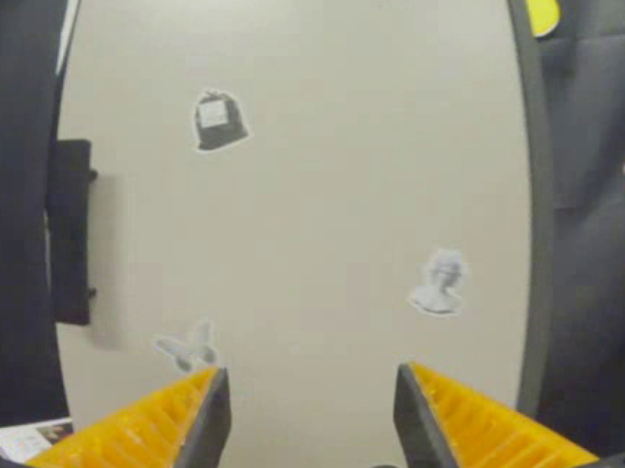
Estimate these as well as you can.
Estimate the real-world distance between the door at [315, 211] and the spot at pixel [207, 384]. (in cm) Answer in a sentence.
distance from the door at [315, 211] to the spot at pixel [207, 384] is roughly 18.9 centimetres
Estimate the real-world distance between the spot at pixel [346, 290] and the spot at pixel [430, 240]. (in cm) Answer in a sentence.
distance from the spot at pixel [346, 290] to the spot at pixel [430, 240] is roughly 7.0 centimetres
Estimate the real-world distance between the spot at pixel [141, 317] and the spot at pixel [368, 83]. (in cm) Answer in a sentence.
distance from the spot at pixel [141, 317] to the spot at pixel [368, 83] is roughly 25.2 centimetres
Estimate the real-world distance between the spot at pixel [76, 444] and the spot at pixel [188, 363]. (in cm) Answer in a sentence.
distance from the spot at pixel [76, 444] to the spot at pixel [188, 363] is roughly 22.6 centimetres
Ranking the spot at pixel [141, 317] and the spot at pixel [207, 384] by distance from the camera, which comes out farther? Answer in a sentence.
Between the spot at pixel [141, 317] and the spot at pixel [207, 384], the one lying at greater depth is the spot at pixel [141, 317].
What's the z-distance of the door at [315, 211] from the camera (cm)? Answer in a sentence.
The distance between the lens and the door at [315, 211] is 31.5 centimetres.
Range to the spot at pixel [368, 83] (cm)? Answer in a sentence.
Seen from the camera, the spot at pixel [368, 83] lies at a depth of 31.2 centimetres.
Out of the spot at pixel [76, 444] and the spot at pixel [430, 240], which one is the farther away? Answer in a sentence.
Of the spot at pixel [76, 444] and the spot at pixel [430, 240], the one farther from the camera is the spot at pixel [430, 240].
